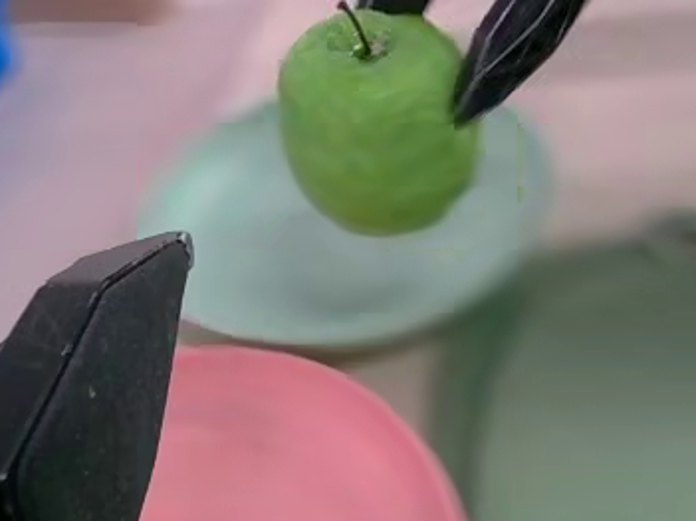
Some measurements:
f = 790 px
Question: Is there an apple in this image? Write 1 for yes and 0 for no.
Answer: 1

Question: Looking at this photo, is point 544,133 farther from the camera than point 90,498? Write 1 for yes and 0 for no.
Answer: 1

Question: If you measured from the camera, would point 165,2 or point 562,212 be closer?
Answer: point 562,212

